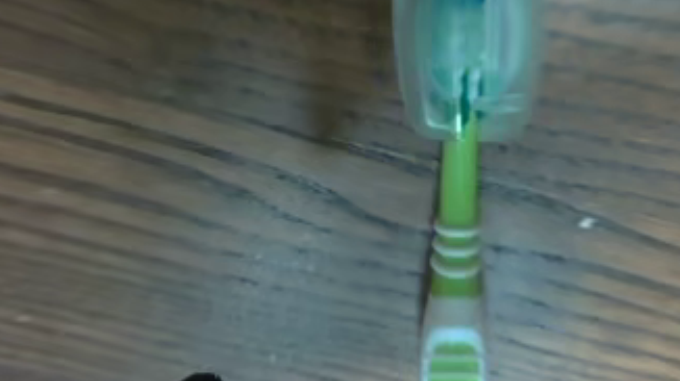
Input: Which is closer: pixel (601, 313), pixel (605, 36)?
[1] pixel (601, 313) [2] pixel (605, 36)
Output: [2] pixel (605, 36)
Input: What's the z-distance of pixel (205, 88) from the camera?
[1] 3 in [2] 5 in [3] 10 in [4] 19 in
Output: [2] 5 in
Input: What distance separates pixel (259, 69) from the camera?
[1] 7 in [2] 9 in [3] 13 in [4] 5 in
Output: [4] 5 in
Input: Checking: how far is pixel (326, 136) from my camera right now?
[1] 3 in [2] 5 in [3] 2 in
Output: [2] 5 in
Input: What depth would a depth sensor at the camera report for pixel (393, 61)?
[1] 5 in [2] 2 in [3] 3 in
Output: [1] 5 in
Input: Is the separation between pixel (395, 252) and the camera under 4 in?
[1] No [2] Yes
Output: [1] No
